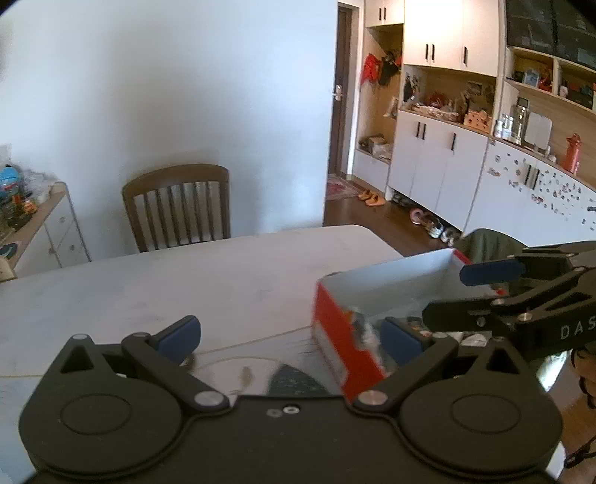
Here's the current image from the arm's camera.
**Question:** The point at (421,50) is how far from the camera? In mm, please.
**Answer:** That's 1687 millimetres.

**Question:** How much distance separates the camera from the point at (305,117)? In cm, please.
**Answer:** Maybe 119.2 centimetres.

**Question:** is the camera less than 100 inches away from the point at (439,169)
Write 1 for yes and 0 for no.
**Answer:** 1

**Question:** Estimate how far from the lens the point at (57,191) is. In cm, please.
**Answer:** Approximately 84.0 centimetres.

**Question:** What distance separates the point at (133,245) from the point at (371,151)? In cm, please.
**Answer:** I get 246.5 centimetres.

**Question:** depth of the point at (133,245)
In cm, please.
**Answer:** 118.5 centimetres, roughly.

